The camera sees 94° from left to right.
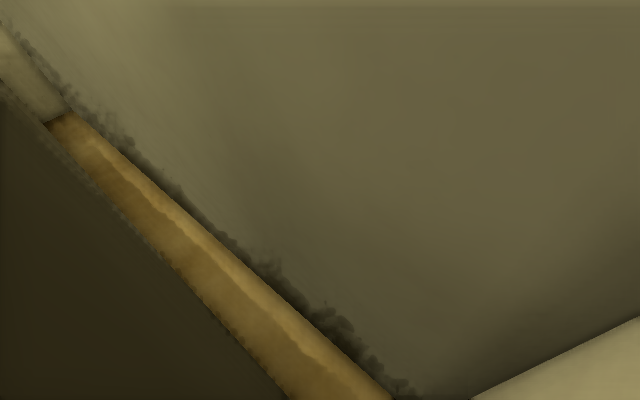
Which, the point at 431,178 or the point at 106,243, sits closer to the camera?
the point at 106,243

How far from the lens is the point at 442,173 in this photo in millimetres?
139

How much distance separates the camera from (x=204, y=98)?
0.268m

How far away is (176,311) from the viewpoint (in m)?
0.092

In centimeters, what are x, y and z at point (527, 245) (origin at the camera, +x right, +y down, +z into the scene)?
(9.2, 2.0, 13.2)

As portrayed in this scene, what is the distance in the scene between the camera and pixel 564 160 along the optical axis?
0.100m

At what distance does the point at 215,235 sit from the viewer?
721mm

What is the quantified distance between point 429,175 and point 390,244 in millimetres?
77

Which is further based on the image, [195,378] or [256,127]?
[256,127]

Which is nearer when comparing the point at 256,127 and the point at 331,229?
the point at 256,127

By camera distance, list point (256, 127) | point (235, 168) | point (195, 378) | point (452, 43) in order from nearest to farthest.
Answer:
point (195, 378) → point (452, 43) → point (256, 127) → point (235, 168)

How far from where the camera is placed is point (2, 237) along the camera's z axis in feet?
0.084

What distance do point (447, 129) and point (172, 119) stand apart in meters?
0.352

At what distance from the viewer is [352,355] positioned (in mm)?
515

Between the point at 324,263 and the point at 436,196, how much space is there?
0.194 m

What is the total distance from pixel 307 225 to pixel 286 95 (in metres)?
0.139

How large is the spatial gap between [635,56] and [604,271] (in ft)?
0.267

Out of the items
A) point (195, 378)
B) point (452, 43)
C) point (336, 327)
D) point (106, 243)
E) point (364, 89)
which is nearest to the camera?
point (195, 378)

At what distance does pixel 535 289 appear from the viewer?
0.473ft

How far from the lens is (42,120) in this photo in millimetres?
1170

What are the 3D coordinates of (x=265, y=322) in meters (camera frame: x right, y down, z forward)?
(-0.110, 0.247, 0.600)

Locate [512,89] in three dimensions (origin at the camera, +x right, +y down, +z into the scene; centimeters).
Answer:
(6.3, -3.6, 9.8)

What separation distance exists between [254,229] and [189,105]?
19.5 cm
